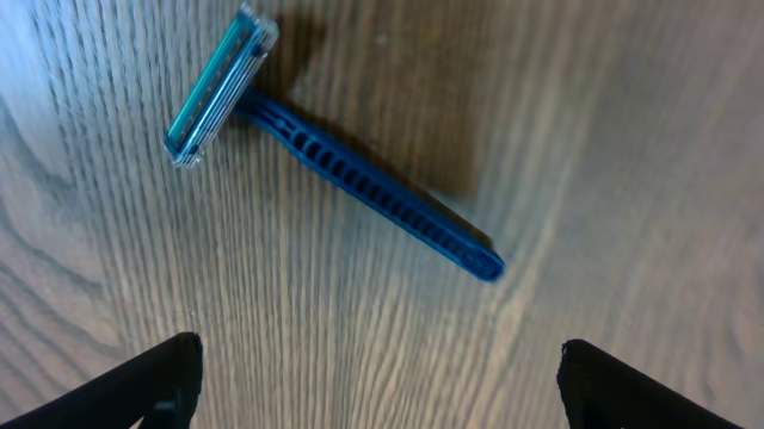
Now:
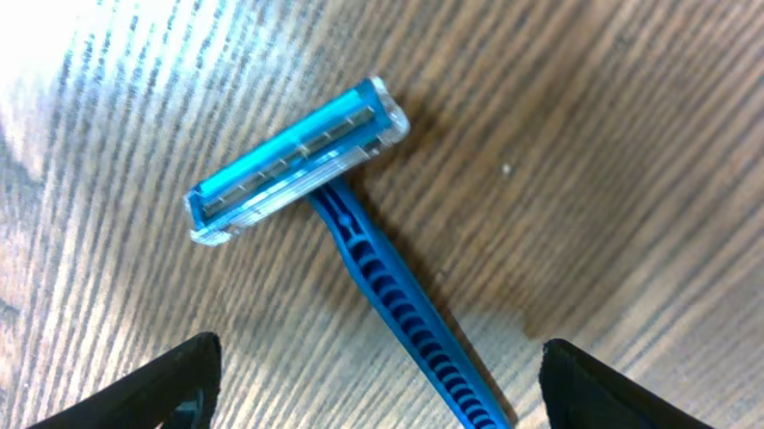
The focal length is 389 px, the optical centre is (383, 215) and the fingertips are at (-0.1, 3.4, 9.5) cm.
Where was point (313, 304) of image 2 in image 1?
[294, 203]
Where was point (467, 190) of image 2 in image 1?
[361, 68]
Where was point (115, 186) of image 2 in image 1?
[121, 165]
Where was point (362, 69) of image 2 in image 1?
[236, 1]
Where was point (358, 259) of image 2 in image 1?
[302, 148]
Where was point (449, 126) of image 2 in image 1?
[324, 27]
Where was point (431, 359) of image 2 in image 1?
[401, 214]
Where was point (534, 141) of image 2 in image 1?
[391, 9]
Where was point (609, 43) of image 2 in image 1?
out of view
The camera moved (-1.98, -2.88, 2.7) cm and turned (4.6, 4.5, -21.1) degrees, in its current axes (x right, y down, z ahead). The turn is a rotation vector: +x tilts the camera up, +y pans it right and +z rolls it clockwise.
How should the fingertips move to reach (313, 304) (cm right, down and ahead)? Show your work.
Match in image 1: (294, 203)
Lens distortion: small
With the camera's turn undone = (294, 203) rotated by (-4.6, -4.5, 21.1) degrees = (267, 196)
Parallax in y = 196 - 304 = -108 px
Pixels from centre = 196 - 215 = -19 px
Depth = (focal length * move down - pixels from centre * move ahead) / parallax = (389 * (-2.88) - (-19) * 2.7) / (-108) = (-1120.32 - (-51.3)) / (-108) = -1069.02 / (-108) = 9.9 cm
Right of the camera = (x - centre x) * depth / focal length = (313 - 383) * 9.9 / 389 = -1.8 cm
Down from the camera = (y - centre y) * depth / focal length = (304 - 215) * 9.9 / 389 = 2.3 cm
Offset = (right, down, depth) - fingertips = (-1.8, 2.3, 9.9) - (-0.1, 3.4, 9.5) = (-1.7, -1.1, 0.4) cm
Between the fingers? maybe
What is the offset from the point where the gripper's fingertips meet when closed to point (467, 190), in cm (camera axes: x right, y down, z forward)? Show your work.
Match in image 1: (361, 68)
Lens distortion: small
With the camera's turn undone = (361, 68) rotated by (-4.6, -4.5, 21.1) degrees = (379, 98)
Parallax in y = 98 - 190 = -92 px
Pixels from centre = 98 - 215 = -117 px
Depth = (focal length * move down - pixels from centre * move ahead) / parallax = (389 * (-2.88) - (-117) * 2.7) / (-92) = (-1120.32 - (-315.9)) / (-92) = -804.42 / (-92) = 8.7 cm
Right of the camera = (x - centre x) * depth / focal length = (467 - 383) * 8.7 / 389 = 1.9 cm
Down from the camera = (y - centre y) * depth / focal length = (190 - 215) * 8.7 / 389 = -0.6 cm
Offset = (right, down, depth) - fingertips = (1.9, -0.6, 8.7) - (-0.1, 3.4, 9.5) = (2.0, -4.0, -0.8) cm
Between the fingers? no
